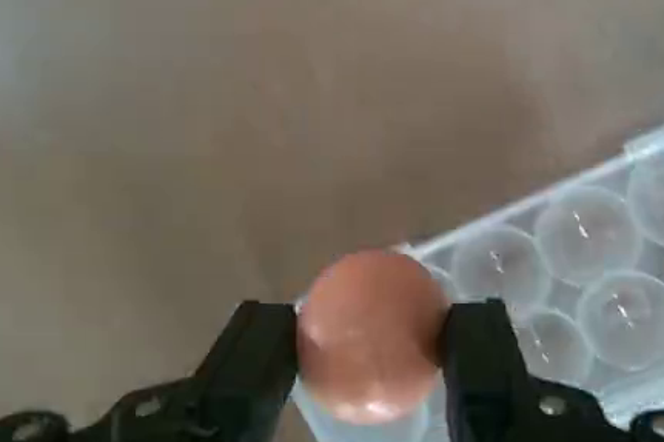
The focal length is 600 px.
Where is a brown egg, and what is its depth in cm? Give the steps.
Position in the image: (370, 316)
Opposite edges: (357, 423), (381, 252)
Apparent span = √((381 − 357)² + (423 − 252)²) = 173 px
Physical span ≈ 3.6 cm
Depth = focal length × physical span / apparent span = 600 × 3.6 / 173 = 12.5 cm
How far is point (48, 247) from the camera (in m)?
0.383
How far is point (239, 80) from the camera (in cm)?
34.5
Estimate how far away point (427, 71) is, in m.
0.324
